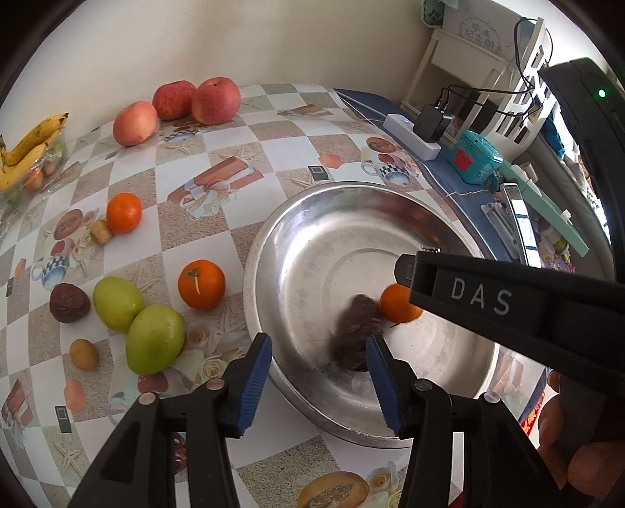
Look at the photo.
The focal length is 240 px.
Which one's nearer, the orange tangerine at pixel [398, 302] or point [127, 310]? Format: JSON
Answer: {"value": "point [127, 310]"}
Which one's nearer, the blurred dark brown wrinkled fruit at pixel [353, 332] or point [211, 264]? Format: JSON
Answer: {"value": "point [211, 264]"}
Which one's nearer, the steel bowl at pixel [297, 249] or point [284, 121]? Format: JSON
Answer: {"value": "steel bowl at pixel [297, 249]"}
Which one's nearer, point [505, 386] or point [499, 251]? Format: JSON
Answer: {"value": "point [505, 386]"}
camera to point [224, 283] distance pls
(in centimetres) Format: JSON
Answer: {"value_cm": 16.2}
